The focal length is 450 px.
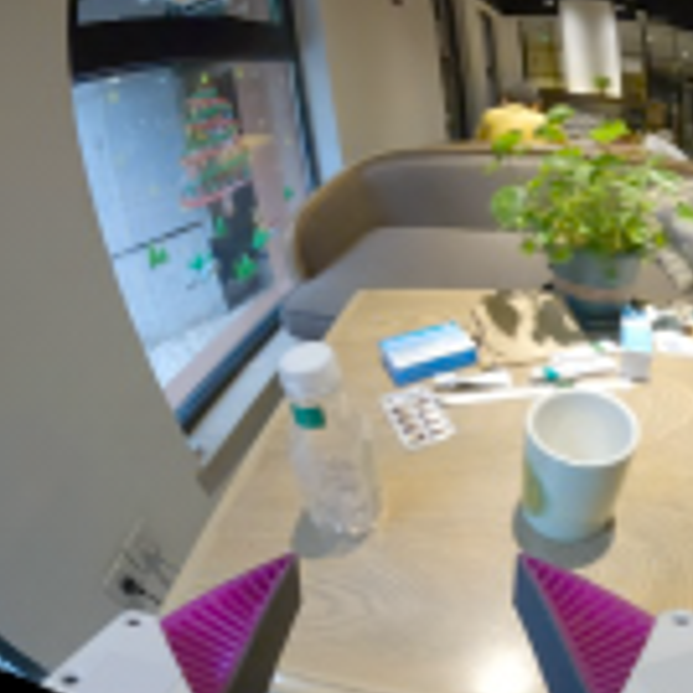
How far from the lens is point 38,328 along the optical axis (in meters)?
0.645

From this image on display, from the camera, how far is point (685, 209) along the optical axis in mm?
454

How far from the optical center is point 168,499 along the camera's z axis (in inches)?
37.16

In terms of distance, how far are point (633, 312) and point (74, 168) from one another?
94.8cm

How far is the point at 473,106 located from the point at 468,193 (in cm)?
347.7

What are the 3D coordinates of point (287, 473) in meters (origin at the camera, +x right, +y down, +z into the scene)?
(-0.062, 0.126, 0.443)

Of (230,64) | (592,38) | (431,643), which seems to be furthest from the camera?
(592,38)

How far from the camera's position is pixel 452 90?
3.762m

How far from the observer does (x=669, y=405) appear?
40.4 centimetres

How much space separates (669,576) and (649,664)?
0.280 metres

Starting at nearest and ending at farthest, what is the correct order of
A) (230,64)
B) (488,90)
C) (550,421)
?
(550,421), (230,64), (488,90)

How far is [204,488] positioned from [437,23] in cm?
409.6

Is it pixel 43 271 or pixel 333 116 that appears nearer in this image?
pixel 43 271

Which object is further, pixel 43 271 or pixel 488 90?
pixel 488 90

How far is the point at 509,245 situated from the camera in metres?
1.338

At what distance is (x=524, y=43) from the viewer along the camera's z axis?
470.6 cm

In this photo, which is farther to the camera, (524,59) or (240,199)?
(524,59)

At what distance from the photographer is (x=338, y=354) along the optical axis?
0.622 meters

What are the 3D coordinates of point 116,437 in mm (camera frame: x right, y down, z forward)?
(-470, 167, 814)

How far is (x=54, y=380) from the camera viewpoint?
0.680 m

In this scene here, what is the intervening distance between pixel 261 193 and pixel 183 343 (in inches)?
25.02

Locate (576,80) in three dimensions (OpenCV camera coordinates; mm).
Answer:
(2410, -3097, 3927)

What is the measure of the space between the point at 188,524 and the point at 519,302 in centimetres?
90.1
